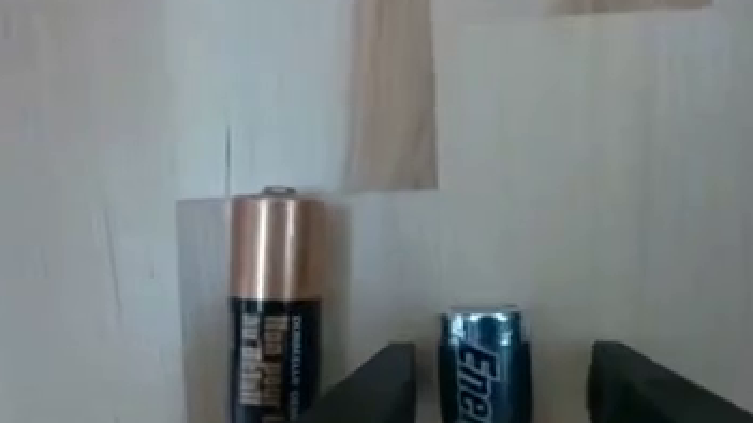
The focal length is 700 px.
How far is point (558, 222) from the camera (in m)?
0.098
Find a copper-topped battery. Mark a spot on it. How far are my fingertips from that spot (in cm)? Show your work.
Where the fingertips would meet: at (498, 383), depth ≈ 11.0 cm
Copper-topped battery: at (277, 217), depth ≈ 9.4 cm
Forward = object depth - fingertip depth = 9.4 - 11.0 = -1.6 cm
Right of the fingertips ≈ -3.1 cm
Down from the fingertips ≈ -2.5 cm
Total distance = sqrt(forward^2 + right^2 + down^2) = sqrt((-1.6)^2 + (-3.1)^2 + (-2.5)^2) = 4.3 cm
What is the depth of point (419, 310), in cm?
10.1
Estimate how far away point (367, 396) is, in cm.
8.6
